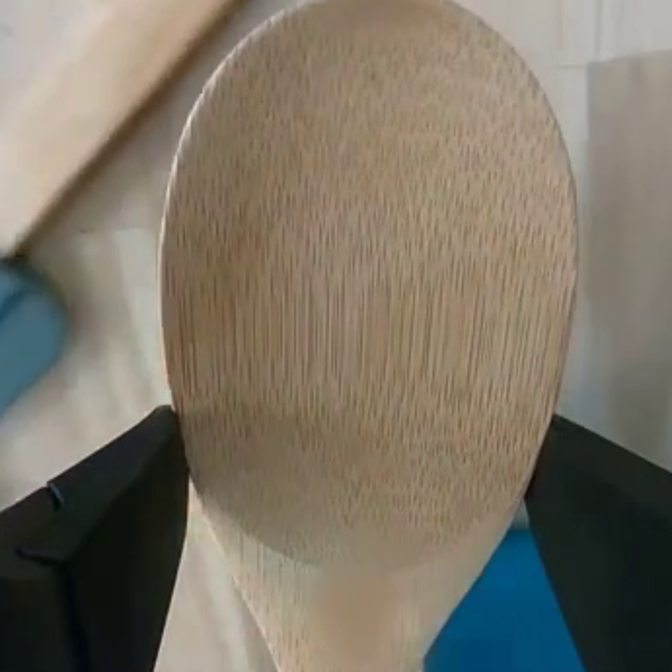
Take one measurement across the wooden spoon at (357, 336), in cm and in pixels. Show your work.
Actual size ≈ 5.5 cm
Endpoints: (164, 336), (569, 336)
Size in the image = 569 − 164 = 405 px
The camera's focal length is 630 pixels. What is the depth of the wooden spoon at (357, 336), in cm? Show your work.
Distance from the camera = focal length × actual size / size in the image = 630 × 5.5 / 405 = 8.6 cm
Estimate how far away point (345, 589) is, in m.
0.100
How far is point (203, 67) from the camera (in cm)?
12.3
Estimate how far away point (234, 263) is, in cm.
8.4
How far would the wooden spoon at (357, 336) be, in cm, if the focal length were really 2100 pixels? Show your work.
Distance from the camera = focal length × actual size / size in the image = 2100 × 5.5 / 405 = 28.5 cm
